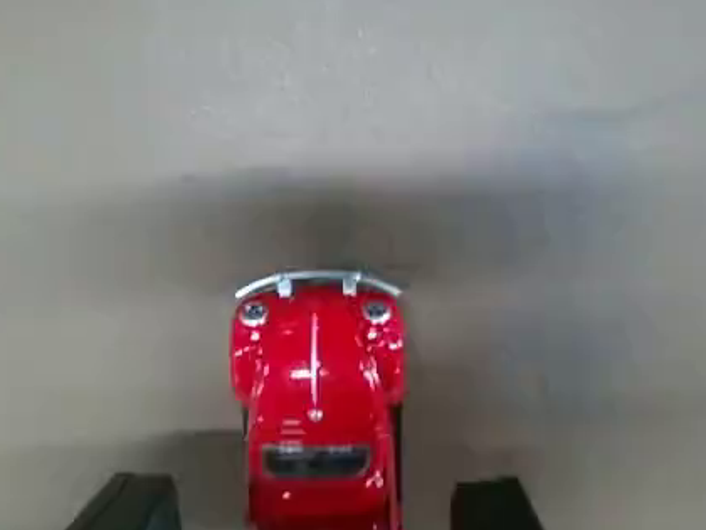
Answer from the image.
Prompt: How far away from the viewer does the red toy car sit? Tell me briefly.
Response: It's about 140 mm away.

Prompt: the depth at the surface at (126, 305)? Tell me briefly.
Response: Close to 176 mm.

